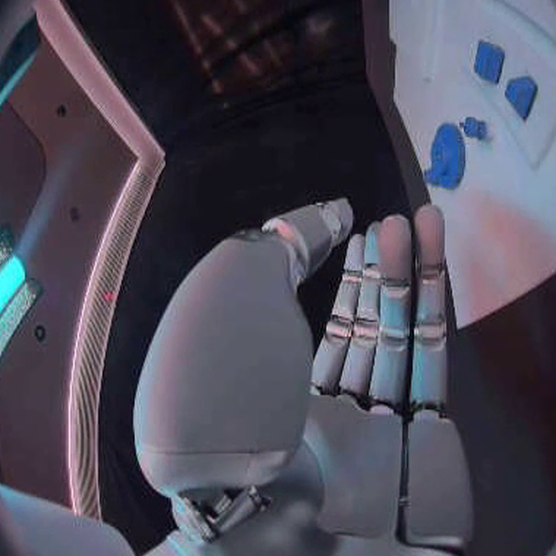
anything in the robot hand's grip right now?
No, it looks empty.
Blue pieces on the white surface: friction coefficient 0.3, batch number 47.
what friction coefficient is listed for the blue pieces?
The listed friction coefficient is 0.3.
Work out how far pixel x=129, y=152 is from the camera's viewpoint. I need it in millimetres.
about 1296 millimetres
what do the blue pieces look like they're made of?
They look like plastic.
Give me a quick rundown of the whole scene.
A grey jointed robot hand reaches in from the bottom over a dark area. At the upper right is a white surface with a few small blue pieces on it. On the left there's a dark panel with a pinkish lit edge and a bright cyan light.
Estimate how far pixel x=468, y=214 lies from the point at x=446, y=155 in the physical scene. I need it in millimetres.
about 57 millimetres
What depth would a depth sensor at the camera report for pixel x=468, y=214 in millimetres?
about 141 millimetres
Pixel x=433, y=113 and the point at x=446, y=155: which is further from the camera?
pixel x=433, y=113
